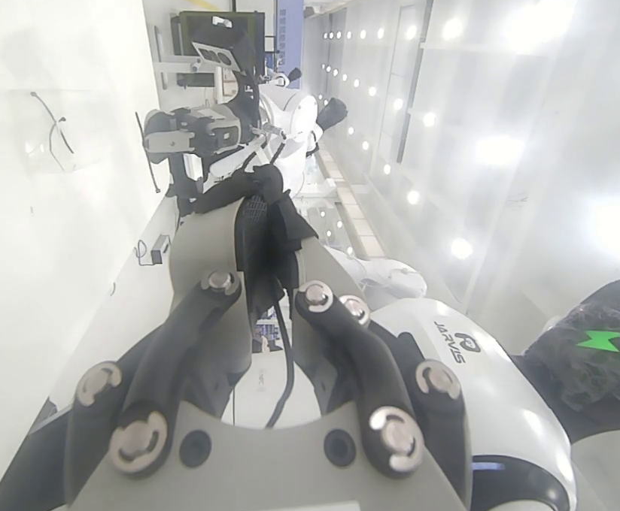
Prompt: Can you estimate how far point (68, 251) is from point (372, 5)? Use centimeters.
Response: 764.0 centimeters

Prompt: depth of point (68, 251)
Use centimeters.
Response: 42.6 centimeters

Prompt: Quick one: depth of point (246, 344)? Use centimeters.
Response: 10.1 centimeters

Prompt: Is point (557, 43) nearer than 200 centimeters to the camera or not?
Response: No

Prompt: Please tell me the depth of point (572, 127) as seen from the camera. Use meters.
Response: 4.330 meters

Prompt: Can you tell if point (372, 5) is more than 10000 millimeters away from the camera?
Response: No

